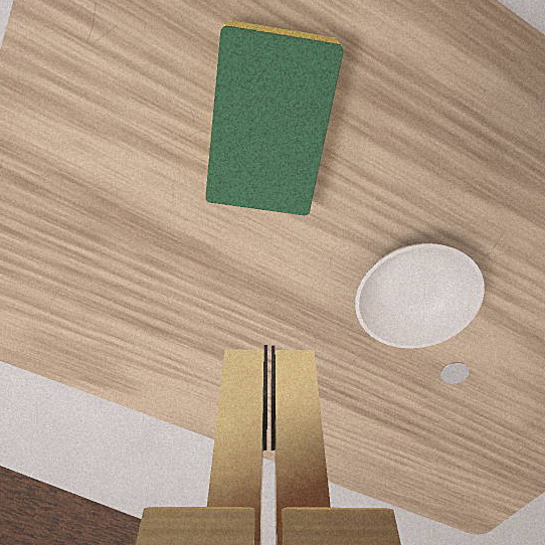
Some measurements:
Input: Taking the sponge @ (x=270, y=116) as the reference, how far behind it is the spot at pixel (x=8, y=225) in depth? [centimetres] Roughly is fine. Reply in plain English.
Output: The additional distance from the camera to the spot at pixel (x=8, y=225), beyond the sponge @ (x=270, y=116), is 8 cm.
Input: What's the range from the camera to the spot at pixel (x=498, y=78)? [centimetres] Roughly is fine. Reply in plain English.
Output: Relative to the camera, the spot at pixel (x=498, y=78) sits at a depth of 34 cm.
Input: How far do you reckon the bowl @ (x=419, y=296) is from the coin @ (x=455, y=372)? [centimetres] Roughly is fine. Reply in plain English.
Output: The real-world distance between the bowl @ (x=419, y=296) and the coin @ (x=455, y=372) is approximately 10 cm.
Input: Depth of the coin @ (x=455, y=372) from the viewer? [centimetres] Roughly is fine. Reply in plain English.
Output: The depth of the coin @ (x=455, y=372) is 47 cm.
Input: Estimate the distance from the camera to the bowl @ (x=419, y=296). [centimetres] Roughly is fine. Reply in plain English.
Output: The z-distance from the camera to the bowl @ (x=419, y=296) is 43 cm.
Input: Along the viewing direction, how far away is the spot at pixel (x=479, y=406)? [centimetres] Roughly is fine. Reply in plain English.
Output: The spot at pixel (x=479, y=406) appears at a camera distance of 50 cm.
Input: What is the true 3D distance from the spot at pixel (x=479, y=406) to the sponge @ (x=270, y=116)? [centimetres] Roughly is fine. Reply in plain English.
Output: distance from the spot at pixel (x=479, y=406) to the sponge @ (x=270, y=116) is roughly 35 cm
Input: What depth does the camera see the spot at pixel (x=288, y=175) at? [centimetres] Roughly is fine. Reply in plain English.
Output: The spot at pixel (x=288, y=175) sits 34 cm from the camera.
